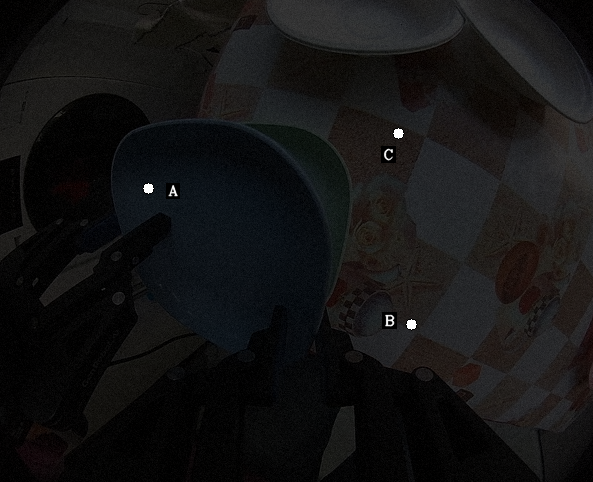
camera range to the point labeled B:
10.2 inches
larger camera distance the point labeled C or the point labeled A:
the point labeled C
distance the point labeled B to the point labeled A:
12.4 inches
